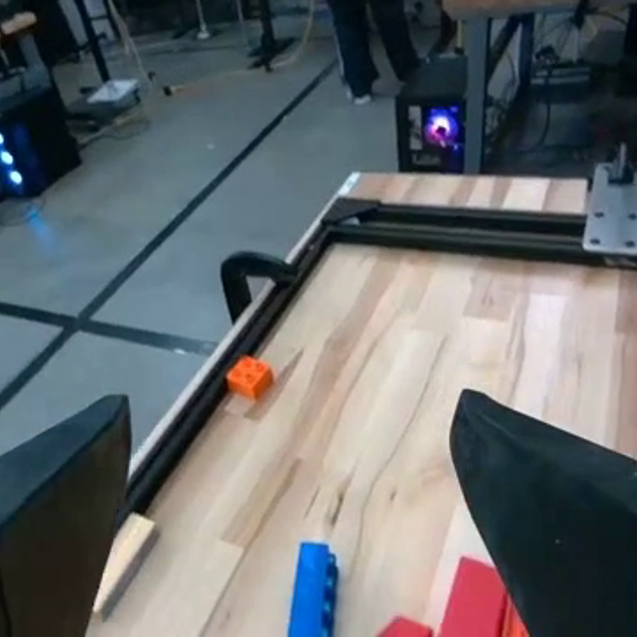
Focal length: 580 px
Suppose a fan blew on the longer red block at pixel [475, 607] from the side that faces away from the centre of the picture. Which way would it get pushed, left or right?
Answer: Left
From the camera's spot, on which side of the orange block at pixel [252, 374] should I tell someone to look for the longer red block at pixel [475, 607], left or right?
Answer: Right
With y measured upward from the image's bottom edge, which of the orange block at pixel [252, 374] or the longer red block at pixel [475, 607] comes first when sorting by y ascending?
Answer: The longer red block
